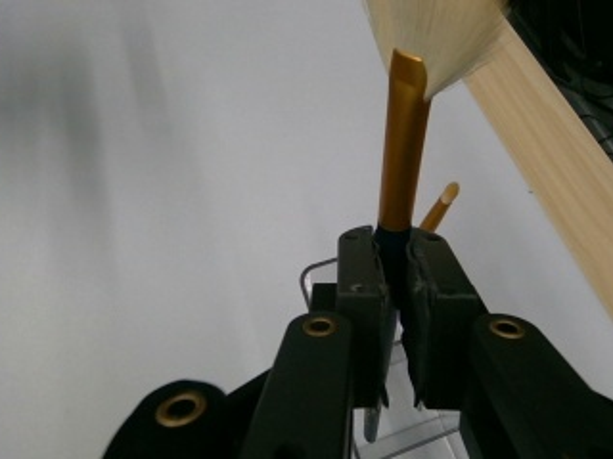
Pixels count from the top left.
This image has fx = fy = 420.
Measured in 3D, the distance from the spot at pixel [579, 169] to the spot at pixel [269, 96] is 28 cm.
The spot at pixel [269, 96] is at a depth of 36 cm.
The depth at the spot at pixel [502, 349] is 6 cm.
